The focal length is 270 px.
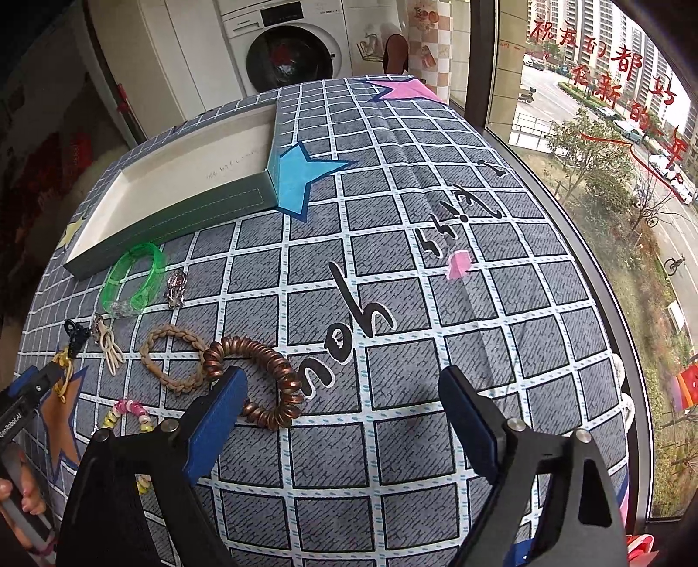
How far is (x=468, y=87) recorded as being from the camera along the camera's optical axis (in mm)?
813

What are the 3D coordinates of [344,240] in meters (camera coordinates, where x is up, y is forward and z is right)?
(0.038, 0.178, 0.002)

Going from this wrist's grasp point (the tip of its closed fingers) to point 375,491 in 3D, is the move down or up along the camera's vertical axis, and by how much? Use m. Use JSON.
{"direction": "down", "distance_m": 0.056}

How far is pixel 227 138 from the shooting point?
0.300 meters

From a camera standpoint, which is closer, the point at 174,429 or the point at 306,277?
the point at 174,429

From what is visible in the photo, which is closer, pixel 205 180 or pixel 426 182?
pixel 426 182

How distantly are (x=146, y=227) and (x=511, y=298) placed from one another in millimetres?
289

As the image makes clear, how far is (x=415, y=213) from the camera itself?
183mm

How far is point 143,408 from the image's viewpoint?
134 millimetres

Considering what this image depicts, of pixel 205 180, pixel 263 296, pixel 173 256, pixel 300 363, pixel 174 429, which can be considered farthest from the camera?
pixel 205 180

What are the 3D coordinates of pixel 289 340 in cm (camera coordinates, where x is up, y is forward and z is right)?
(-2.4, 14.8, -2.9)

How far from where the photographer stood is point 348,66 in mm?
1001

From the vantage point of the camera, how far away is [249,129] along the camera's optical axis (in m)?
0.303

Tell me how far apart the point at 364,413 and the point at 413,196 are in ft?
0.515

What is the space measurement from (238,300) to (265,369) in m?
0.051

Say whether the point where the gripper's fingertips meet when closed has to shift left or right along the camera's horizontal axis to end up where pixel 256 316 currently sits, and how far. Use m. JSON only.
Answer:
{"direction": "left", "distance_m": 0.053}

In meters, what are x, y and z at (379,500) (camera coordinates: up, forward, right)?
(-0.097, 0.101, 0.018)

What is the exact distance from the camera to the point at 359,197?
19.9 centimetres

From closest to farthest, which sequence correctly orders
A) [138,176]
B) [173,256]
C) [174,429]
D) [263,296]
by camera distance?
[174,429], [263,296], [173,256], [138,176]

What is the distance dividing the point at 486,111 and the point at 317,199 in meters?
1.198

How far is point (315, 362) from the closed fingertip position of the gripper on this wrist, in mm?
19

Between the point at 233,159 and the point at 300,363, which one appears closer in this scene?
the point at 300,363

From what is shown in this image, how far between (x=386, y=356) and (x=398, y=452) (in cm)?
5.0

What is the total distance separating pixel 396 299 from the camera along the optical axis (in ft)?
0.498

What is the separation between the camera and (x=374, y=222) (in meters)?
0.183

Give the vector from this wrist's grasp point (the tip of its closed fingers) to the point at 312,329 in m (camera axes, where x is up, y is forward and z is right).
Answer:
(0.019, 0.020, -0.017)

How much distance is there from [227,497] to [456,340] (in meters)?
0.152
